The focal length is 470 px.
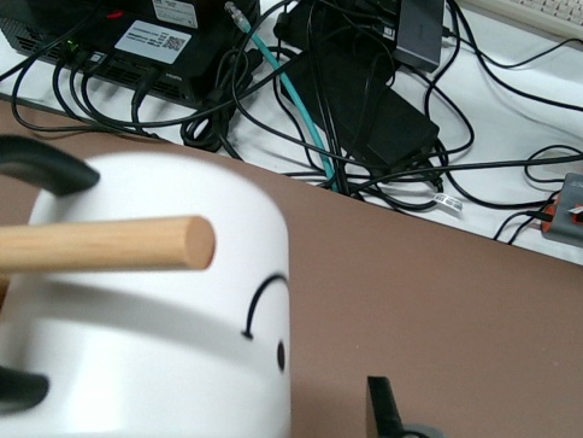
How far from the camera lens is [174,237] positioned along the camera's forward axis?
8.0 cm

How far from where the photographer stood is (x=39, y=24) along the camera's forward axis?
0.56m

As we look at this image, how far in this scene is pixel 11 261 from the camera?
0.09m

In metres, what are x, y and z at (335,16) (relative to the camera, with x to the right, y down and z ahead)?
(0.052, -0.238, 0.557)

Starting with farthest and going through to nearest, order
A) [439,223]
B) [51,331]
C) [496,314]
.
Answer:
[439,223], [496,314], [51,331]

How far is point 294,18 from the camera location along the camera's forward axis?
2.018 feet

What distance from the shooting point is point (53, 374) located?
0.11 m

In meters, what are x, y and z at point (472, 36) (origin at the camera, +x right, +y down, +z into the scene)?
(0.249, -0.249, 0.633)

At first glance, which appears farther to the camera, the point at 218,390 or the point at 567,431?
the point at 567,431

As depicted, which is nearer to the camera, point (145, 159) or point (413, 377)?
point (145, 159)

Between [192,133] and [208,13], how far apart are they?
0.14 metres

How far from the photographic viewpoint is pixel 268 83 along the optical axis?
1.911 ft

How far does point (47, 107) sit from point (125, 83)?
3.55 inches

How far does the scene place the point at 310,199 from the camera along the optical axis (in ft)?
1.58

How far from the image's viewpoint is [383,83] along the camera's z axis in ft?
1.75

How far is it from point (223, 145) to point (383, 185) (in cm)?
17.5

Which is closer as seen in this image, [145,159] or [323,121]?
[145,159]

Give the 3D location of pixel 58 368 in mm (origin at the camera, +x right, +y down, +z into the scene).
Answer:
(-54, 35, 110)

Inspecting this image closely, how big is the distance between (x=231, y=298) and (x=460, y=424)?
32.4 centimetres

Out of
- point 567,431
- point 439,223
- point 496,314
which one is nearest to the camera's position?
point 567,431

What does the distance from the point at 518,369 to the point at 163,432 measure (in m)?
0.38

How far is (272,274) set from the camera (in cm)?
14.2

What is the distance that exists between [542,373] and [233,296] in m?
0.37
